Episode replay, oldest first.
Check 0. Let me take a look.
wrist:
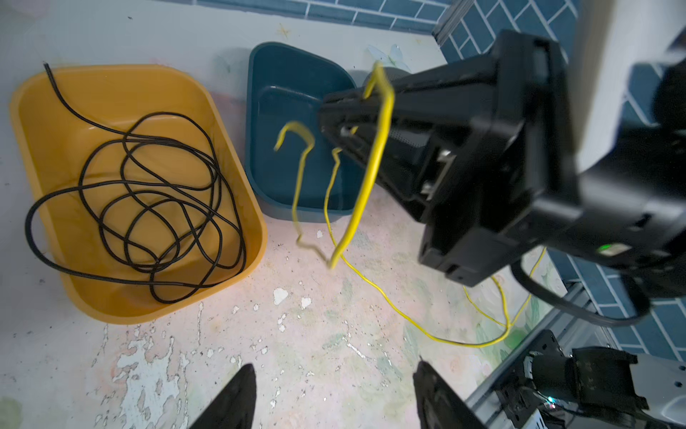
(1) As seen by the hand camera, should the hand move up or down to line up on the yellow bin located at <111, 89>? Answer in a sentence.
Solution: The answer is up.
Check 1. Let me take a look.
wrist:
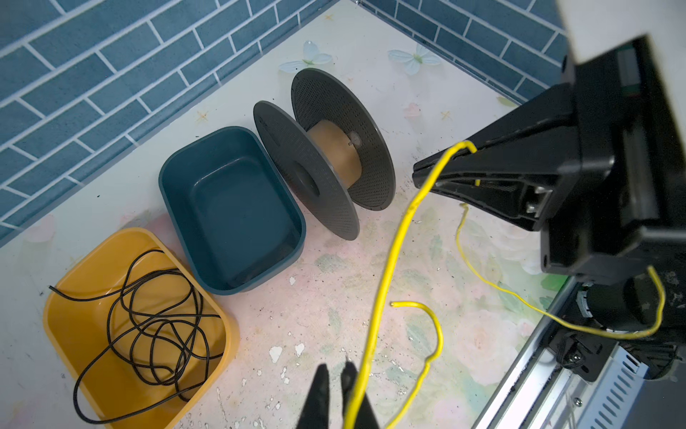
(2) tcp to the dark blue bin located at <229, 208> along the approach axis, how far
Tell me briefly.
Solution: Still 33.8 centimetres.
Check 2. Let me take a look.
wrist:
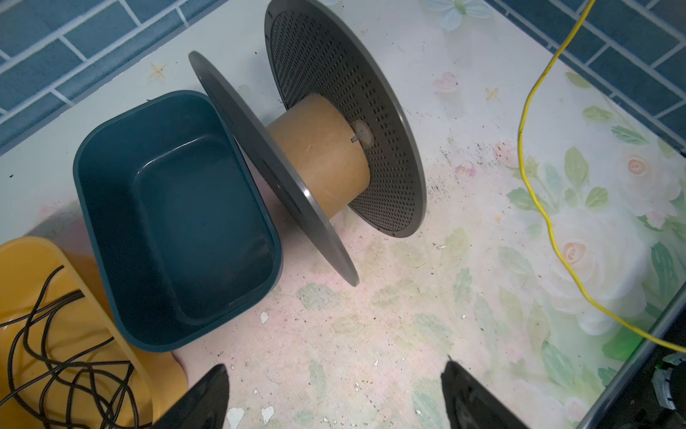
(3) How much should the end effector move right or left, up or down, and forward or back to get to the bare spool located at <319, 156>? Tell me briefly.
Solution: Looks like 0.8 centimetres left, 5.8 centimetres up and 11.3 centimetres forward.
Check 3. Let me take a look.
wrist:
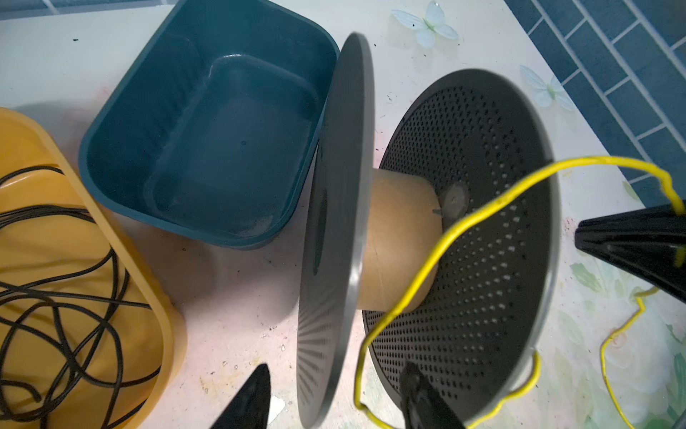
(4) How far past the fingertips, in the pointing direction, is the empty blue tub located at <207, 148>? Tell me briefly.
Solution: Looks like 21.6 centimetres.
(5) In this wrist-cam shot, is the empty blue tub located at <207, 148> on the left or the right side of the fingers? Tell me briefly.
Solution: Left, judging by the image.
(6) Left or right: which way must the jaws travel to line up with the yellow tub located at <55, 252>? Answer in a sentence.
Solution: For the yellow tub located at <55, 252>, it's left.
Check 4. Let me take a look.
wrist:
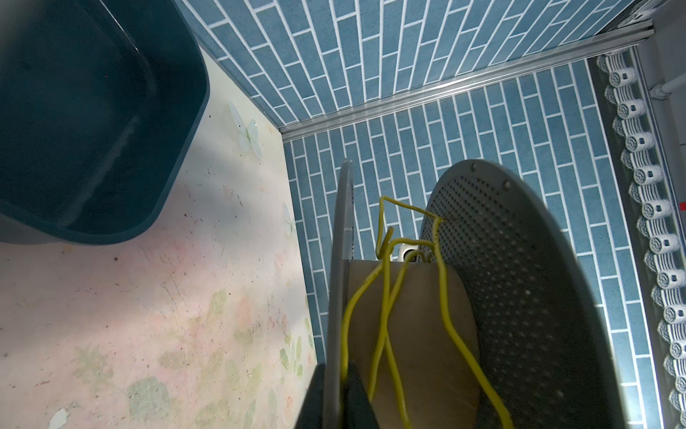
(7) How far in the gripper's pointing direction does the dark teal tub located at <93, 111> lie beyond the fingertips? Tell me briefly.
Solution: About 17.1 centimetres, forward only.
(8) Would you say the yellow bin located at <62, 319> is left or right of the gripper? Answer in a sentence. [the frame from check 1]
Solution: It's left for the yellow bin located at <62, 319>.
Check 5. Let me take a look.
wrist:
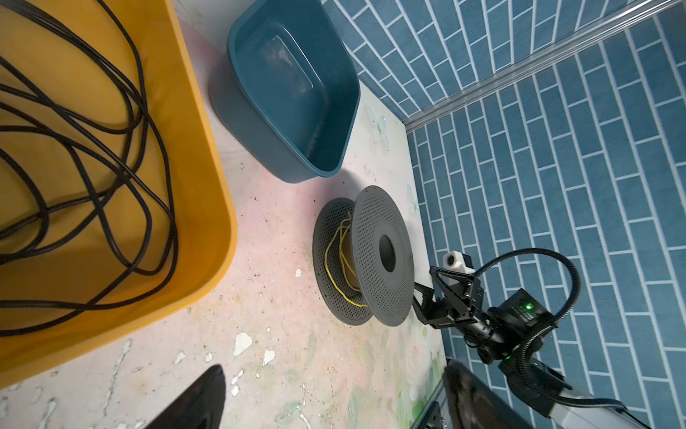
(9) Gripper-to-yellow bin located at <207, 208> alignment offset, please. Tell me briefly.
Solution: 9.6 centimetres left and 2.1 centimetres up.
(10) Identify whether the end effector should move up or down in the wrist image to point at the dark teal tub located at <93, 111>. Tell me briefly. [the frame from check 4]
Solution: Direction: up.
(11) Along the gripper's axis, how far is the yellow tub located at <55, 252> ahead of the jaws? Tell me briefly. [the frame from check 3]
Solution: 12.6 centimetres in the pointing direction.
